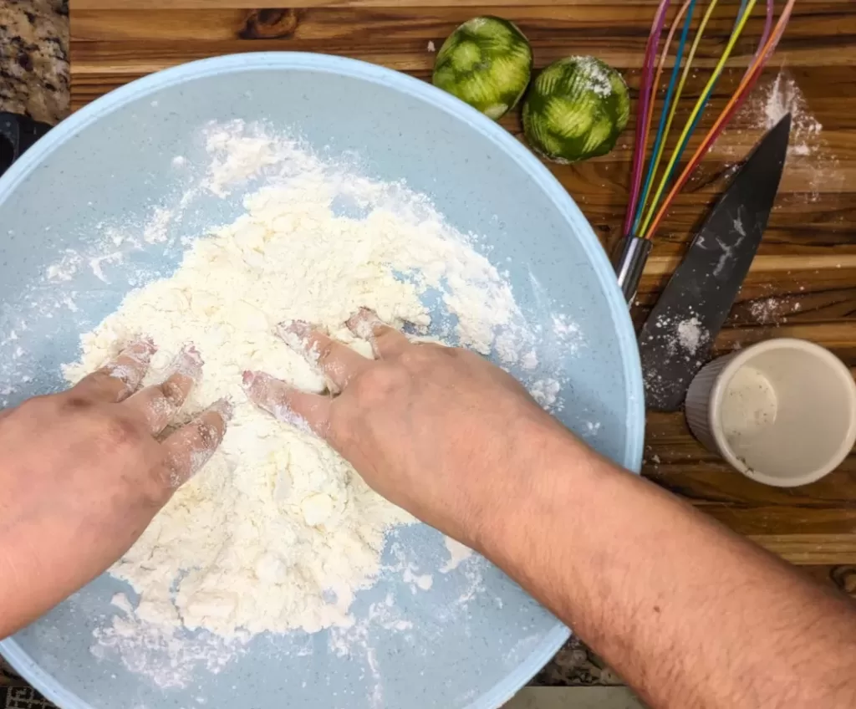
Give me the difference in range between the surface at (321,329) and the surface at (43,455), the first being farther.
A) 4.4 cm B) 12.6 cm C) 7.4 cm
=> C) 7.4 cm
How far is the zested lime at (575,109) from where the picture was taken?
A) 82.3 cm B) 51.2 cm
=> B) 51.2 cm
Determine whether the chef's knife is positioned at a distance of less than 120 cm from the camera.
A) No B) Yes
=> B) Yes
